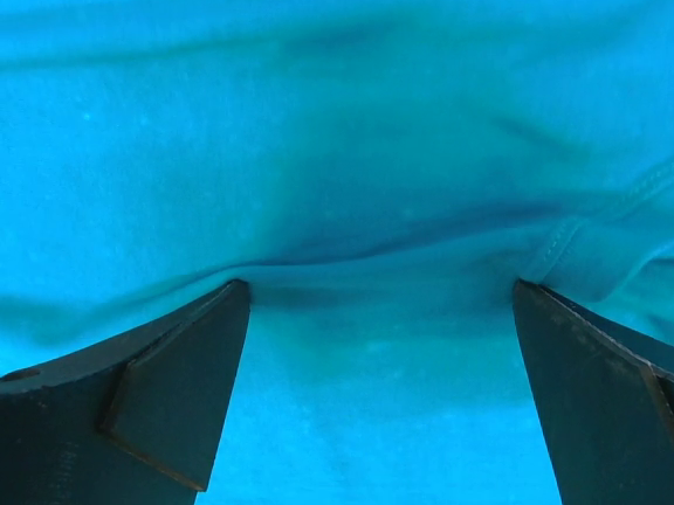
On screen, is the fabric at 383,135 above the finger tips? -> Yes.
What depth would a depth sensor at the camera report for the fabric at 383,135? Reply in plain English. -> The range from the camera to the fabric at 383,135 is 128 mm.
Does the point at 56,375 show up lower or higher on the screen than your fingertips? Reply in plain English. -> In the photo, the point at 56,375 appears lower than the fingertips.
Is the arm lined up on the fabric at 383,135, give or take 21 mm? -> no
